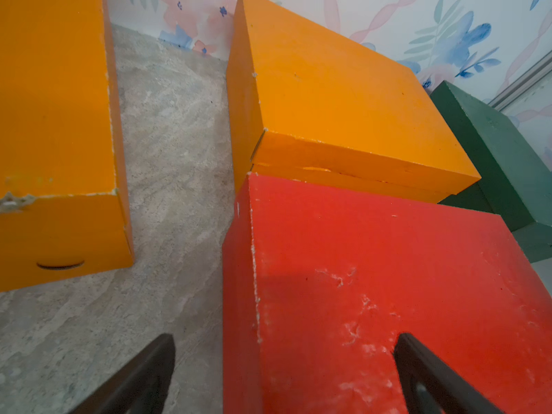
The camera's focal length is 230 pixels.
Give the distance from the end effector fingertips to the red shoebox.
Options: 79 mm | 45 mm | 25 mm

79 mm

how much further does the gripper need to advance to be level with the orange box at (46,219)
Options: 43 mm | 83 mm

43 mm

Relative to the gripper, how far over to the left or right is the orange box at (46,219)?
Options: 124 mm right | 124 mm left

124 mm left

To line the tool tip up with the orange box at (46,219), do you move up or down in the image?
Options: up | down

up

